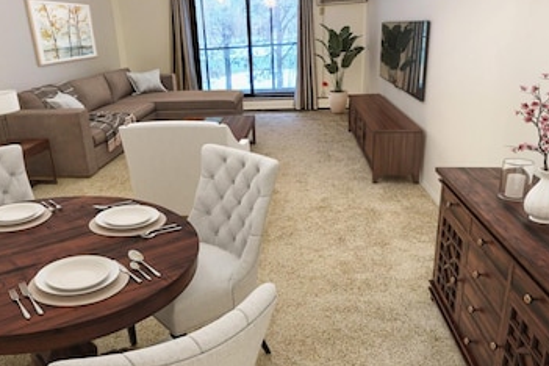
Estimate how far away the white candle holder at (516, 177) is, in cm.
155.1
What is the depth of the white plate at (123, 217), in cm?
155.8
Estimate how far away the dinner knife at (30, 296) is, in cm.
114.7
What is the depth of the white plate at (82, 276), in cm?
120.0
